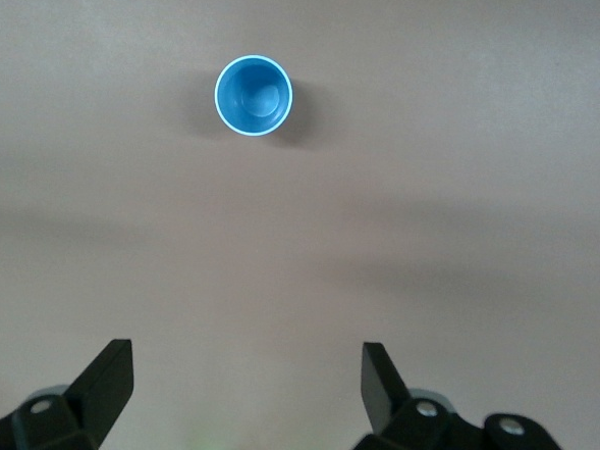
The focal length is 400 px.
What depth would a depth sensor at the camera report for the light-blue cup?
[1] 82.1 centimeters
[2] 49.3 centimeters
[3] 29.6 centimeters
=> [2] 49.3 centimeters
